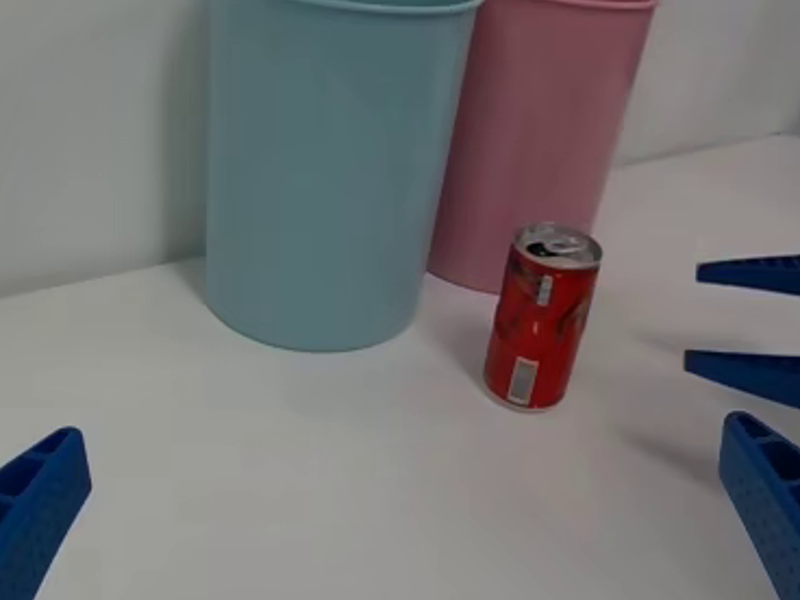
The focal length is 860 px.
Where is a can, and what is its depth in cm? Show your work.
Location: (540, 318)
Opposite edges: (517, 407), (562, 228)
Size in the image = √((562 - 517)² + (407 - 228)²) = 185 px
True size ≈ 10.7 cm
Depth = focal length × true size / size in the image = 860 × 10.7 / 185 = 49.7 cm
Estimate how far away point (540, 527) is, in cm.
41.3
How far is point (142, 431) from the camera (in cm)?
43.6
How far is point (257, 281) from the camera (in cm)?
51.2
